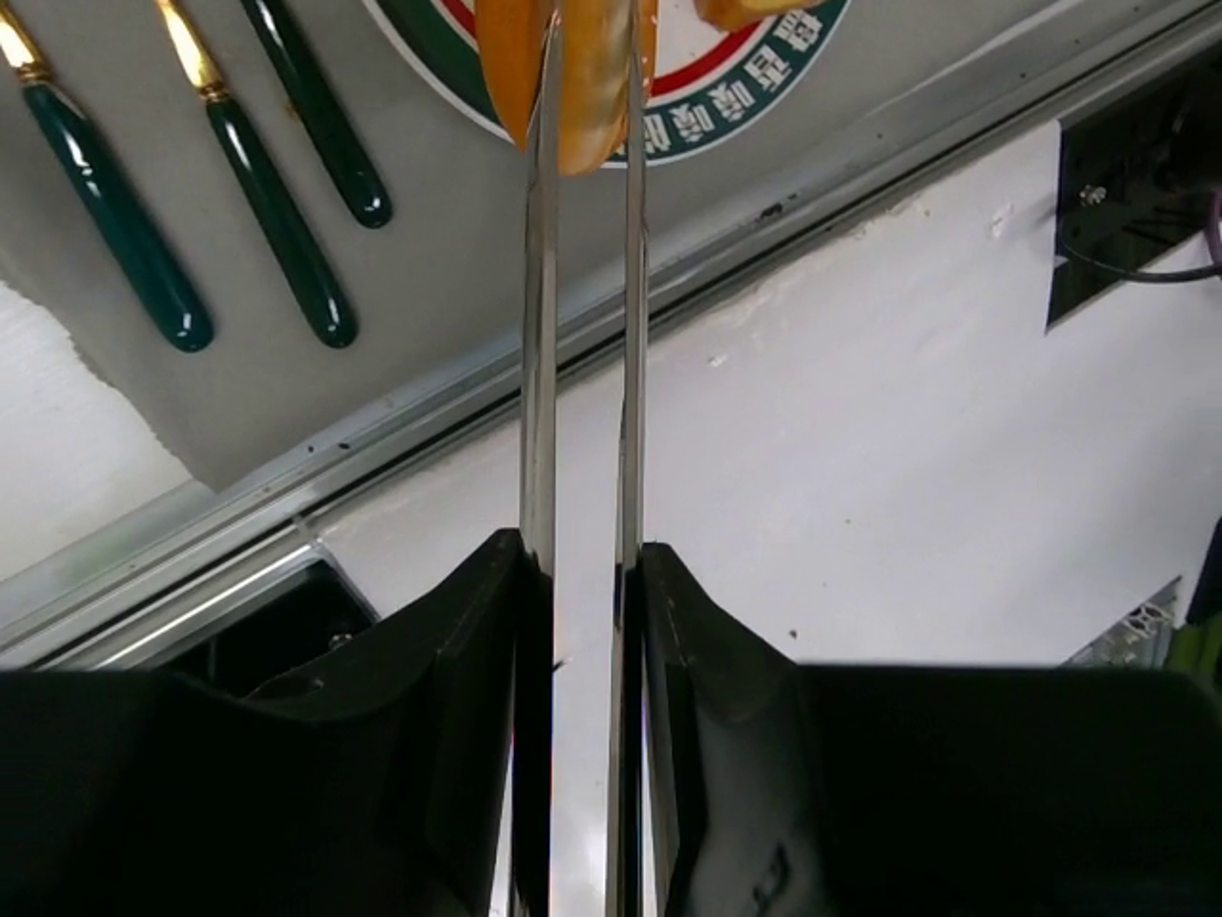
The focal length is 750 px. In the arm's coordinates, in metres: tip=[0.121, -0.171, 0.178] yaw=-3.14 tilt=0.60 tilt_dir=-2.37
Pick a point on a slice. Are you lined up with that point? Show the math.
Slice: pixel (510, 27)
Spot straight below the gripper: (405, 329)
Gap right in the image ≈ 0.017 m
Gap up in the image ≈ 0.094 m
Image right, in the arm's axes = (cos(yaw), sin(yaw)) = (cos(-3.14), sin(-3.14)) = (-1.000, -0.002)
Image up, in the arm's axes = (-sin(yaw), cos(yaw)) = (0.002, -1.000)
Move = gap right * image right + gap up * image up = 0.017 * (-1.000, -0.002) + 0.094 * (0.002, -1.000) = (-0.017, -0.094) m
New position = tip + move = (0.121, -0.171) + (-0.017, -0.094) = (0.104, -0.265) m
Length of the move = sqrt((-0.017)^2 + (-0.094)^2) = 0.096 m
Lined up (within 0.02 m)? 0.096 >= 0.02, so no
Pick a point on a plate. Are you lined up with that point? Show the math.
Plate: pixel (718, 81)
Spot straight below the gripper: (405, 329)
Gap right in the image ≈ 0.122 m
Gap up in the image ≈ 0.084 m
Image right, in the arm's axes = (cos(yaw), sin(yaw)) = (cos(-3.14), sin(-3.14)) = (-1.000, -0.002)
Image up, in the arm's axes = (-sin(yaw), cos(yaw)) = (0.002, -1.000)
Move = gap right * image right + gap up * image up = 0.122 * (-1.000, -0.002) + 0.084 * (0.002, -1.000) = (-0.122, -0.084) m
New position = tip + move = (0.121, -0.171) + (-0.122, -0.084) = (-0.001, -0.255) m
Length of the move = sqrt((-0.122)^2 + (-0.084)^2) = 0.148 m
Lined up (within 0.02 m)? 0.148 >= 0.02, so no
